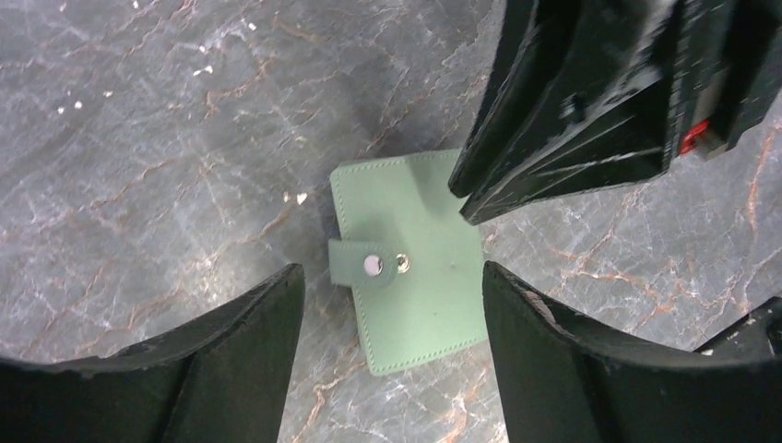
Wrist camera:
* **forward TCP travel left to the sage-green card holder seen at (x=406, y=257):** 31 mm
